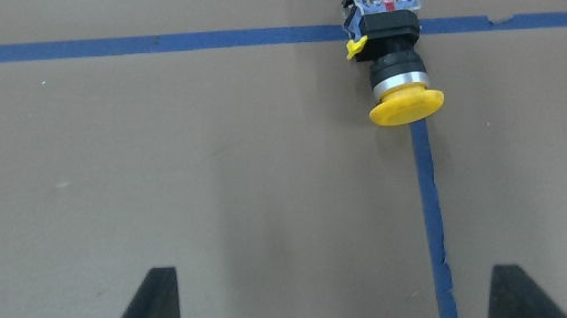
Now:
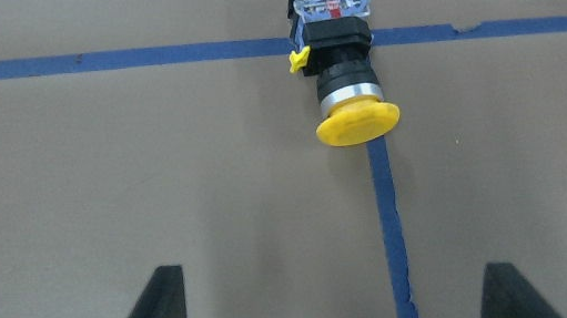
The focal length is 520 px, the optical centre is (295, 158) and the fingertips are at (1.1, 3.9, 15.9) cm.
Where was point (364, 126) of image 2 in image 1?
[412, 110]
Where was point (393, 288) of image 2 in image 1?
[430, 251]
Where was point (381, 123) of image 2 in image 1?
[427, 107]
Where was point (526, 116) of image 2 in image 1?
[550, 103]
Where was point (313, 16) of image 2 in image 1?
[370, 8]
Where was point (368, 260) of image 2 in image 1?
[410, 228]
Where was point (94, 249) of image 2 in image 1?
[176, 212]
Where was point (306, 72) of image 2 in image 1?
[359, 58]
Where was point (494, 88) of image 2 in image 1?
[522, 76]
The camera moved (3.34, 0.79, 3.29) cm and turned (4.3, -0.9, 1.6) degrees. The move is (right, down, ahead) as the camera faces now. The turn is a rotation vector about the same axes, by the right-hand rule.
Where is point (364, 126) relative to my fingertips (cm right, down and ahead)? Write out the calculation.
In image 1: (412, 110)
Lens distortion: small
With the camera's turn undone = (412, 110) rotated by (-4.3, 0.9, -1.6) degrees = (419, 146)
Disparity in x = 419 - 364 = 55 px
Pixels from centre = 419 - 295 = 124 px
Depth = (focal length * move right - pixels from centre * move ahead) / disparity = (520 * 3.34 - 124 * 3.29) / 55 = (1736.8 - 407.96) / 55 = 1328.84 / 55 = 24.2 cm
Right of the camera = (x - centre x) * depth / focal length = (364 - 295) * 24.2 / 520 = 3.2 cm
Down from the camera = (y - centre y) * depth / focal length = (126 - 158) * 24.2 / 520 = -1.5 cm
From the fingertips = (right, down, depth) - fingertips = (3.2, -1.5, 24.2) - (1.1, 3.9, 15.9) = (2.1, -5.4, 8.3) cm
Is that point where the fingertips would close? no
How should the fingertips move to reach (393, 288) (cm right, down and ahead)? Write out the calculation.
In image 1: (430, 251)
Lens distortion: small
With the camera's turn undone = (430, 251) rotated by (-4.3, 0.9, -1.6) degrees = (444, 288)
Disparity in x = 444 - 393 = 51 px
Pixels from centre = 444 - 295 = 149 px
Depth = (focal length * move right - pixels from centre * move ahead) / disparity = (520 * 3.34 - 149 * 3.29) / 51 = (1736.8 - 490.21) / 51 = 1246.59 / 51 = 24.4 cm
Right of the camera = (x - centre x) * depth / focal length = (393 - 295) * 24.4 / 520 = 4.6 cm
Down from the camera = (y - centre y) * depth / focal length = (288 - 158) * 24.4 / 520 = 6.1 cm
From the fingertips = (right, down, depth) - fingertips = (4.6, 6.1, 24.4) - (1.1, 3.9, 15.9) = (3.5, 2.2, 8.5) cm
Is that point where the fingertips would close? no
